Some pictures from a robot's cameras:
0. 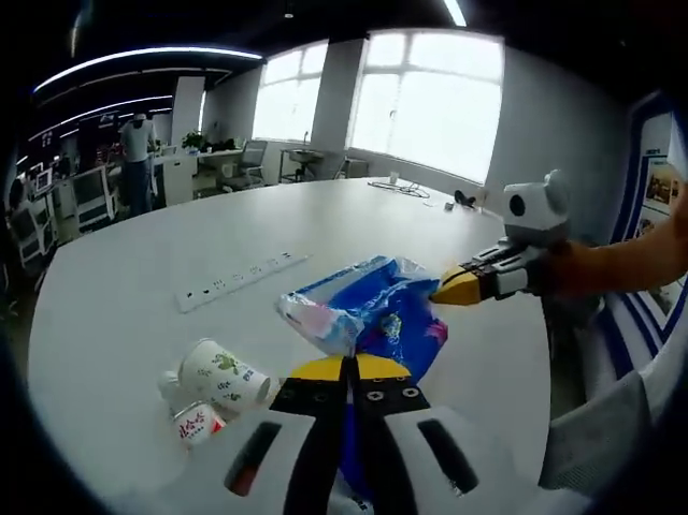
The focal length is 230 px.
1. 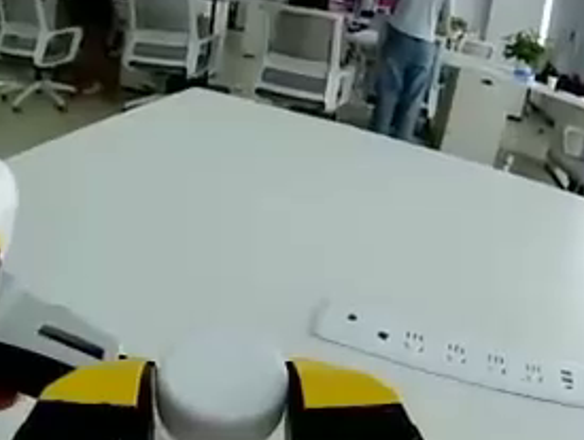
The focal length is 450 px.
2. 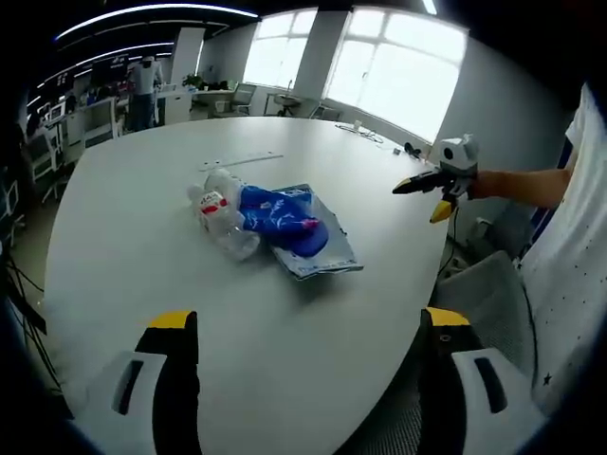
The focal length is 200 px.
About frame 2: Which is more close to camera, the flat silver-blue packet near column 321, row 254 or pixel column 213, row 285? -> Pixel column 213, row 285.
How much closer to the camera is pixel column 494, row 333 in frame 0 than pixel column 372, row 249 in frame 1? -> 0.15 m.
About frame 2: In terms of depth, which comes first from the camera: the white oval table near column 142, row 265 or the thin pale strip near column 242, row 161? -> The white oval table.
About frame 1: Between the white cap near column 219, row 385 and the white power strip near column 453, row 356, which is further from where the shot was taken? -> The white power strip.
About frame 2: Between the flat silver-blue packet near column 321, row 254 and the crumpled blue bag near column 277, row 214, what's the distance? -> ~0.09 m.
